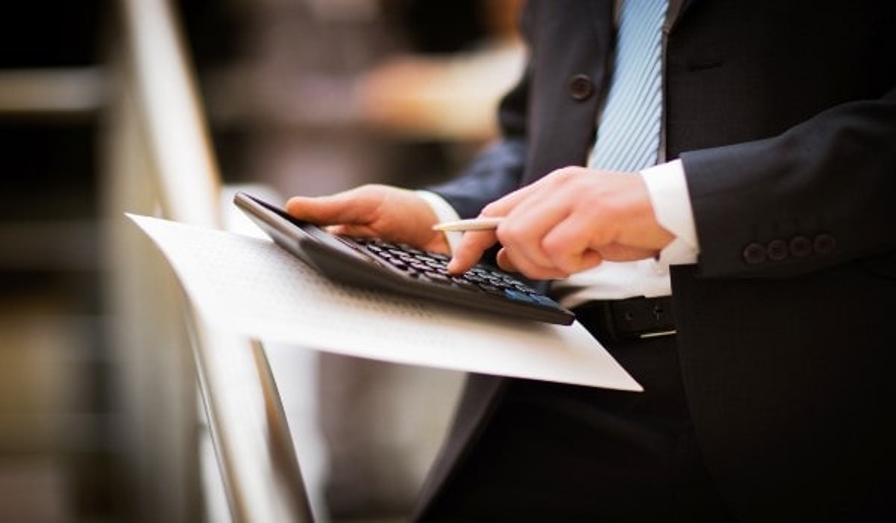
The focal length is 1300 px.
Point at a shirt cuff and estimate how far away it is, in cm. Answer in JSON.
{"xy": [672, 211], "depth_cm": 76.7}
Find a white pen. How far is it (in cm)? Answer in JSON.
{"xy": [469, 224], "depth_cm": 77.4}
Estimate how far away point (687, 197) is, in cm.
76.9
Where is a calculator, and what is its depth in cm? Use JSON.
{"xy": [400, 268], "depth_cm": 75.9}
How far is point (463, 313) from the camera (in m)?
0.77
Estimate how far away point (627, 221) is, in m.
0.76
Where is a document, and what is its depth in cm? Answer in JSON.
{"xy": [366, 314], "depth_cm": 73.1}
